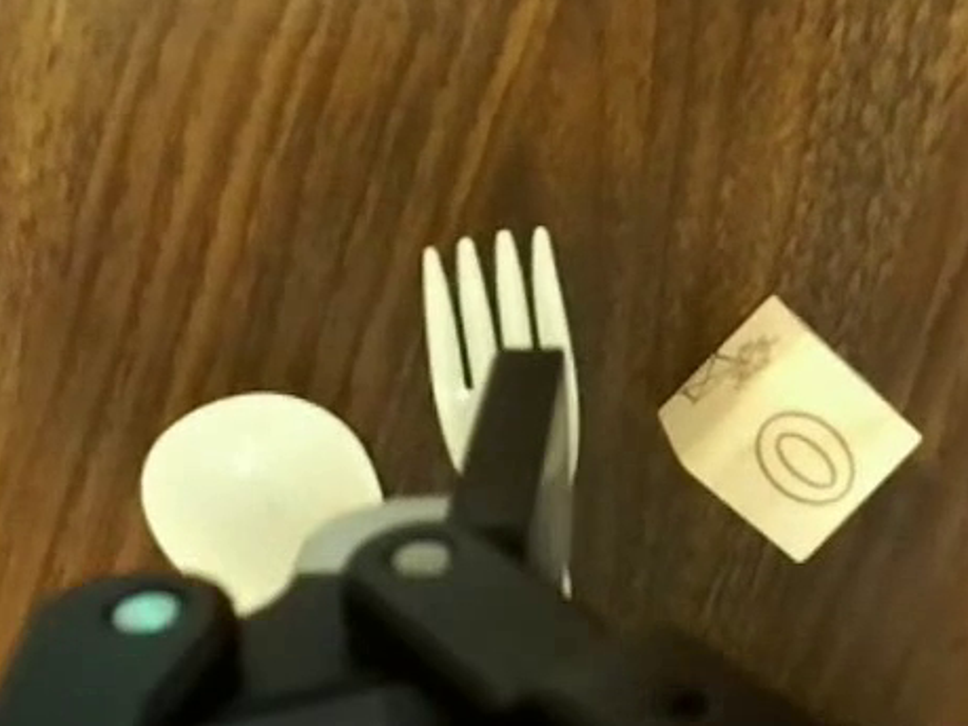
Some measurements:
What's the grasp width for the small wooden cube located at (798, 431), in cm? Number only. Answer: 3.6
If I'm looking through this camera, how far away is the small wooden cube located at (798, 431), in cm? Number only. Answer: 25.7
